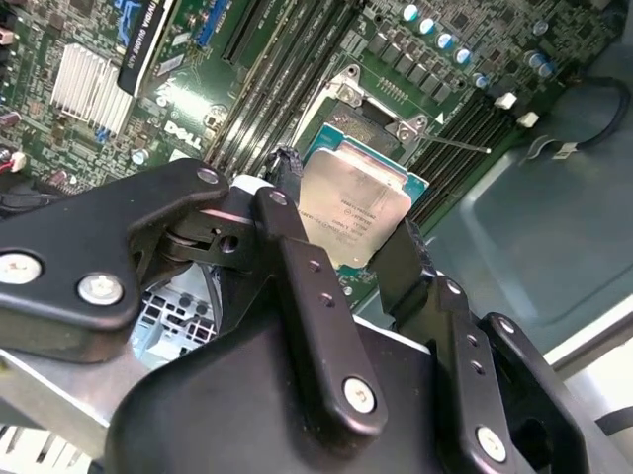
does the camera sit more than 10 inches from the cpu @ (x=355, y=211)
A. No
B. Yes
A.
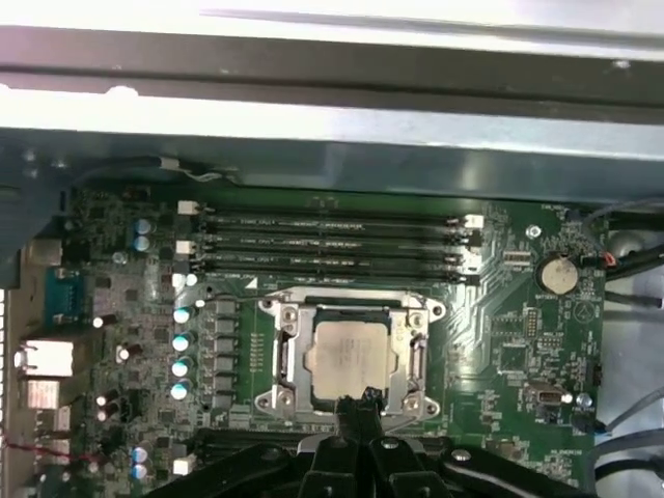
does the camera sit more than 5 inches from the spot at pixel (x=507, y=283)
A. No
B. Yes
B.
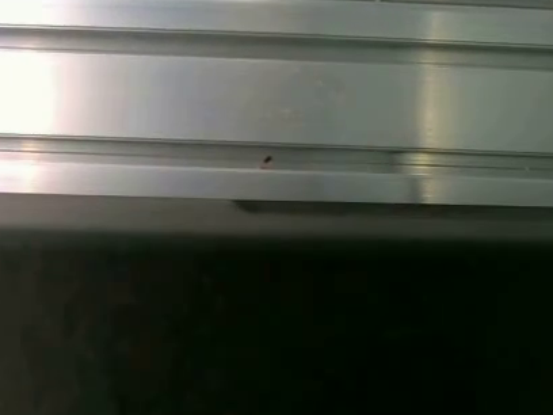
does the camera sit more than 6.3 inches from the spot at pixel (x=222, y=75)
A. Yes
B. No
A.
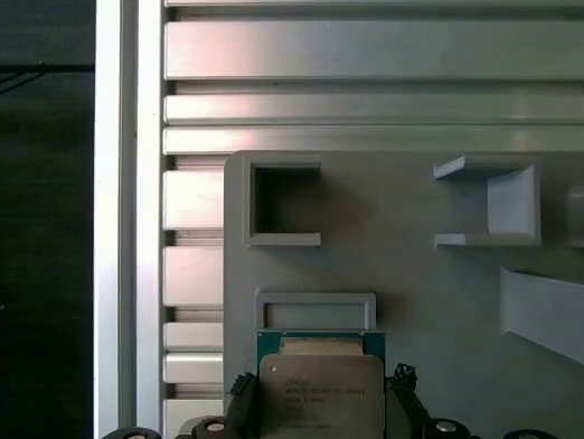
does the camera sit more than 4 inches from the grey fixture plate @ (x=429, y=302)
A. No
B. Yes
B.
